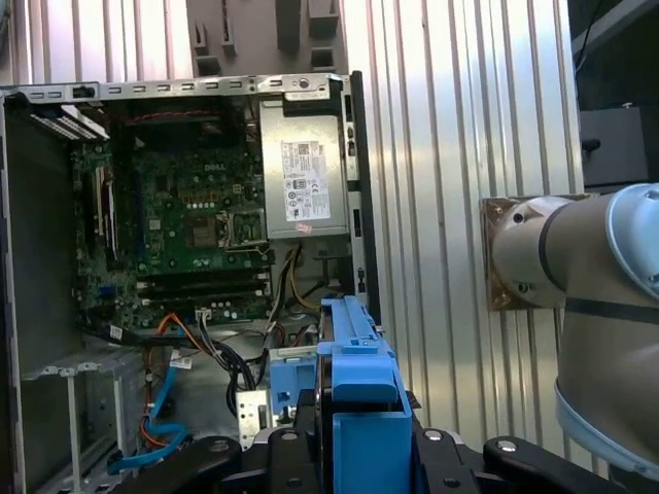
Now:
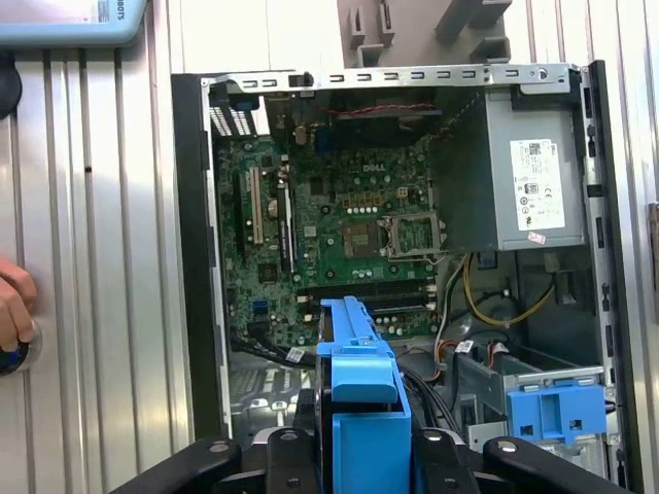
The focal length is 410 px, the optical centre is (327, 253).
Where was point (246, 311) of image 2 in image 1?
[95, 296]
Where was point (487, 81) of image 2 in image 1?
[253, 90]
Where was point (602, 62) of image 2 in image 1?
[358, 72]
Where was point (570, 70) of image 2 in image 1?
[331, 80]
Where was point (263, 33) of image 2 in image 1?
[119, 45]
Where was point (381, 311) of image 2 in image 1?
[216, 296]
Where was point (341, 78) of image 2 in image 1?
[118, 90]
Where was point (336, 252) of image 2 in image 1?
[178, 243]
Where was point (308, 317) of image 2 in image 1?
[146, 301]
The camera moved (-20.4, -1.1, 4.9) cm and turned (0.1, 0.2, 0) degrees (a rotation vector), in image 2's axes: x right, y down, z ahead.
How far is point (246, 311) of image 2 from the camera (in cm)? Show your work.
Match in image 1: (95, 296)
Lens distortion: small
Corrected for the turn = (95, 296) rotated by (-0.1, -0.2, 0) degrees = (93, 297)
Parallax in x = 93 - 246 = -153 px
Pixels from centre = 93 - 327 = -234 px
Depth = (focal length * move right - pixels from centre * move ahead) / parallax = (410 * (-20.4) - (-234) * 4.9) / (-153) = (-8364 - (-1146.6)) / (-153) = -7217.4 / (-153) = 47.2 cm
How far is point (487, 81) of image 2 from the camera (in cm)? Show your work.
Match in image 1: (253, 90)
Lens distortion: small
Corrected for the turn = (253, 90) rotated by (-0.1, -0.2, 0) degrees = (252, 91)
Parallax in x = 252 - 487 = -235 px
Pixels from centre = 252 - 327 = -75 px
Depth = (focal length * move right - pixels from centre * move ahead) / parallax = (410 * (-20.4) - (-75) * 4.9) / (-235) = (-8364 - (-367.5)) / (-235) = -7996.5 / (-235) = 34.0 cm
